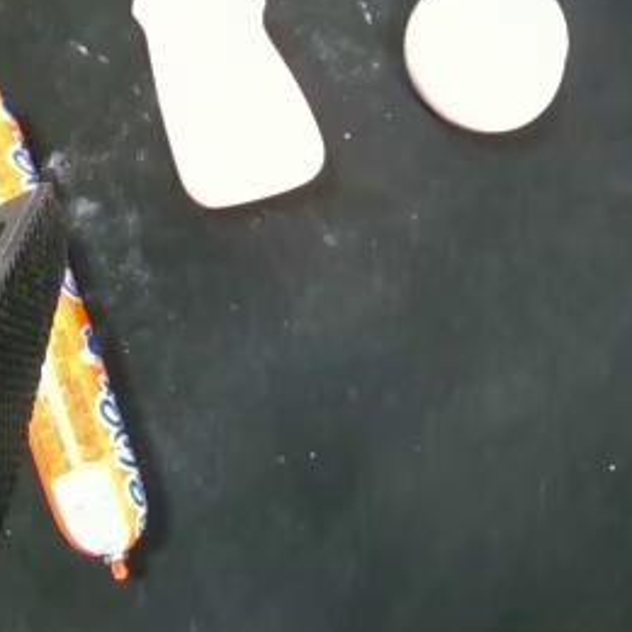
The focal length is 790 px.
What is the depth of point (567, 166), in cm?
34.4
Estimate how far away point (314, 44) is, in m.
0.335
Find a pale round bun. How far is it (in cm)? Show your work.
Pixel: (489, 25)
Endpoints: (407, 49), (567, 49)
Size in the image = 567 − 407 = 160 px
Actual size ≈ 6.6 cm
Distance = focal length × actual size / size in the image = 790 × 6.6 / 160 = 32.6 cm
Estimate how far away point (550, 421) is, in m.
0.302
